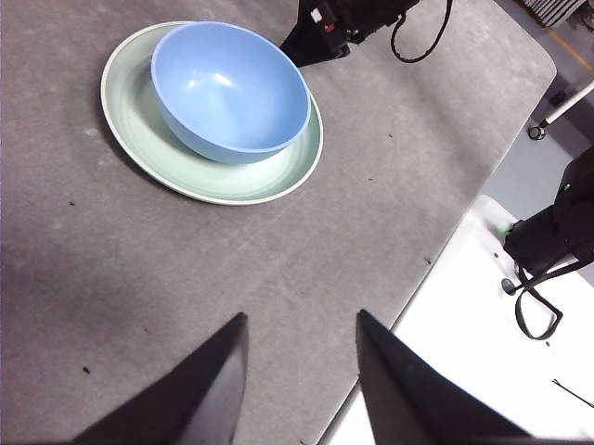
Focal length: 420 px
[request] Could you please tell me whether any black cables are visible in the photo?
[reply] Yes, there are.
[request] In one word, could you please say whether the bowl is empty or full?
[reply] Empty
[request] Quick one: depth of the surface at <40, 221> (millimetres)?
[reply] 300 mm
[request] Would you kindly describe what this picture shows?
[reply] A blue bowl rests on a pale green plate on a brownish-grey tabletop, with black robotic-looking parts and cables near the right side and dark gripper fingers at the bottom.
